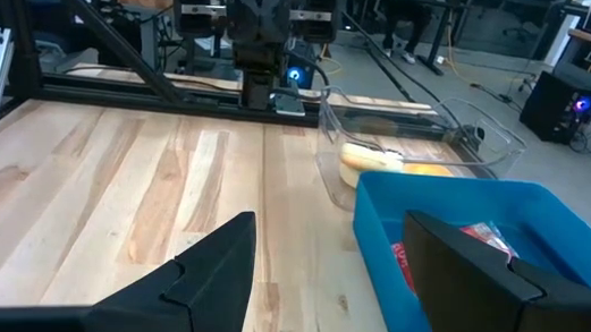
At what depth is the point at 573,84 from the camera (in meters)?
2.858

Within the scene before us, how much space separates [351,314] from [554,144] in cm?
339.7

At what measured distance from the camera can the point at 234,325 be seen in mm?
82

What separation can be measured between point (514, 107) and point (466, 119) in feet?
11.683

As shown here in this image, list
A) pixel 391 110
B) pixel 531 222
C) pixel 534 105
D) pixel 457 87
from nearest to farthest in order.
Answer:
pixel 531 222
pixel 391 110
pixel 534 105
pixel 457 87

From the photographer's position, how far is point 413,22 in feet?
13.883

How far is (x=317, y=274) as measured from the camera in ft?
1.221

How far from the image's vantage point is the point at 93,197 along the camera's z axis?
1.366ft

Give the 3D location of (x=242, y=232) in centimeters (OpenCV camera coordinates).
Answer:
(-1.3, 1.6, 8.8)

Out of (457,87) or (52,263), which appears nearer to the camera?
(52,263)

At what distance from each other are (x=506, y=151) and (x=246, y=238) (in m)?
0.504

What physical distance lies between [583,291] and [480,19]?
17.206 feet

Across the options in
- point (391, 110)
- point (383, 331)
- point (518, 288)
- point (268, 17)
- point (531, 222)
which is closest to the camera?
point (518, 288)

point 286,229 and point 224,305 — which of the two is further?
point 286,229

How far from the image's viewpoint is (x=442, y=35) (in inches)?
169.45

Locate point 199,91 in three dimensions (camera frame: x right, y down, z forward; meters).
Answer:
(-0.169, -0.132, 0.654)

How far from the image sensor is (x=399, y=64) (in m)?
4.234

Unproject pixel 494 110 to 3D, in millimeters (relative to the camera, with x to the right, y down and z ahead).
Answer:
(1901, -532, 3468)

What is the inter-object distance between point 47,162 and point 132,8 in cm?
124.6

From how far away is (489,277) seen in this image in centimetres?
6.6

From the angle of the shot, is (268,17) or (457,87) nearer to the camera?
(268,17)

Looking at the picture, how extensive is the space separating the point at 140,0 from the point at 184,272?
1.657 m

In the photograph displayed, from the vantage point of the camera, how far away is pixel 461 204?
463mm
